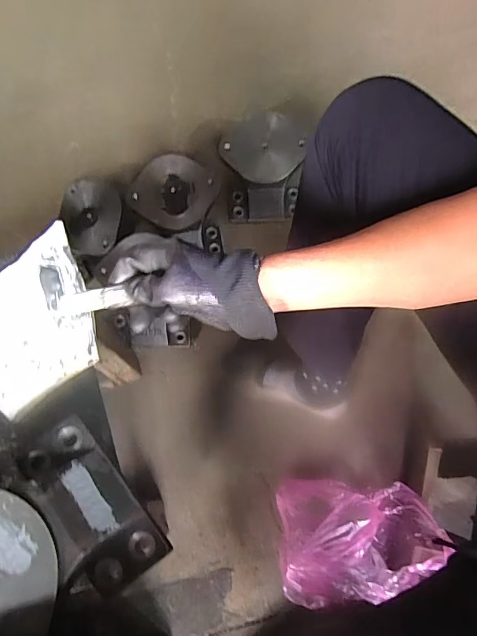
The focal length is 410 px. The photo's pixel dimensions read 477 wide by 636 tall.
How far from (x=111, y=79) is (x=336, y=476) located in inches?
51.17

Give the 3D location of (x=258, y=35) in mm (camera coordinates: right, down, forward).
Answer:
(59, -746, 1339)

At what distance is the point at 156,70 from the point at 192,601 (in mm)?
1409

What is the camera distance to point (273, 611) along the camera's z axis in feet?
1.807

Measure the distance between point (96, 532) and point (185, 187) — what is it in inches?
26.78

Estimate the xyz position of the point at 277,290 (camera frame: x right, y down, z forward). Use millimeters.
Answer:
(32, -17, 347)

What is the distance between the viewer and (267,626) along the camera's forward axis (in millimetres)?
533

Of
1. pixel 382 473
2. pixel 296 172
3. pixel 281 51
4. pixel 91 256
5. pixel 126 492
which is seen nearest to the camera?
pixel 126 492

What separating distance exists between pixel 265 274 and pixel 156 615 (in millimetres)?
542

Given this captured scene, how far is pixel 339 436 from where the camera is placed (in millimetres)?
674

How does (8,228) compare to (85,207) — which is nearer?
(85,207)

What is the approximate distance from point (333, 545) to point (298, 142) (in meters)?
0.725

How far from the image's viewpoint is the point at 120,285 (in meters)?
0.395

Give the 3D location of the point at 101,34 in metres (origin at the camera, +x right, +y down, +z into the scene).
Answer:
(-0.376, -0.749, 1.349)

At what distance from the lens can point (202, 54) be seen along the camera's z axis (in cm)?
139.4

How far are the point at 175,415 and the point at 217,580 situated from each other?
0.279 metres

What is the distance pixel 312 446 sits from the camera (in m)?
0.674

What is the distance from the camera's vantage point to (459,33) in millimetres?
1202

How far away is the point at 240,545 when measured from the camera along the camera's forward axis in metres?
0.598

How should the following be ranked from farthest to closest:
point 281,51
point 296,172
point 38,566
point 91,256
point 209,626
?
point 281,51, point 296,172, point 91,256, point 209,626, point 38,566

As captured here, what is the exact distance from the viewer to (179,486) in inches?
25.43

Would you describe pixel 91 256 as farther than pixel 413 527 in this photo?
Yes
